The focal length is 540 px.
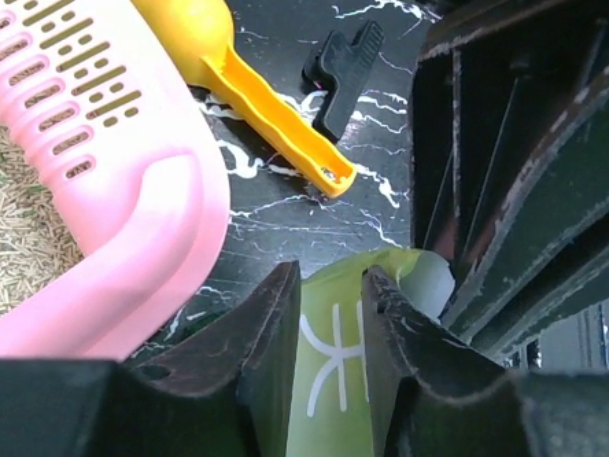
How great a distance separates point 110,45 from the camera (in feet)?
0.790

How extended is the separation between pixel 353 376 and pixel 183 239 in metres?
0.107

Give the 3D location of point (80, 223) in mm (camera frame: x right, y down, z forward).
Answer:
(-94, -2, 230)

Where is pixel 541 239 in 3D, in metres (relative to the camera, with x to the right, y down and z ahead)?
(0.045, 0.002, 0.100)

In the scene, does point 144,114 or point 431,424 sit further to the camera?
point 144,114

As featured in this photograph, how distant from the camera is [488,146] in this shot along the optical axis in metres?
0.112

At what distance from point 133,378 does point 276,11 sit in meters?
0.378

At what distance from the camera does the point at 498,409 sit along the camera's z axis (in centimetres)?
3.9

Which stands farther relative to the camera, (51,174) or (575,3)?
(51,174)

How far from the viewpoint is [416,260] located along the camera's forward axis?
0.129 m

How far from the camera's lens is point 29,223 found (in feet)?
0.961

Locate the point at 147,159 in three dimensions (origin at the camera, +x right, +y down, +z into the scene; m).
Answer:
(-0.067, -0.029, 0.231)

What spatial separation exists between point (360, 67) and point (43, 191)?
223 millimetres

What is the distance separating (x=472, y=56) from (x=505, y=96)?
0.011 meters

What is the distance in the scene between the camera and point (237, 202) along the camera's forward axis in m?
0.341

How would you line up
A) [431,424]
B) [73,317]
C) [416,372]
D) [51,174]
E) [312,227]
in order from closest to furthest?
[431,424]
[416,372]
[73,317]
[51,174]
[312,227]

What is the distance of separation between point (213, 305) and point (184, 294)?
0.087 meters

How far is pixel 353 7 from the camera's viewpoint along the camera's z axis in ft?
1.316

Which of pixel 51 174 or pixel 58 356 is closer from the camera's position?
pixel 58 356

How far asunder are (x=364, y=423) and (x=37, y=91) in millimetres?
193

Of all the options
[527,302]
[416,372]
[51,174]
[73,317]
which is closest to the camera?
[416,372]

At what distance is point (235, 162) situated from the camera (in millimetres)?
346

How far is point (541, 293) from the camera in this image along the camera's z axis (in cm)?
11.5
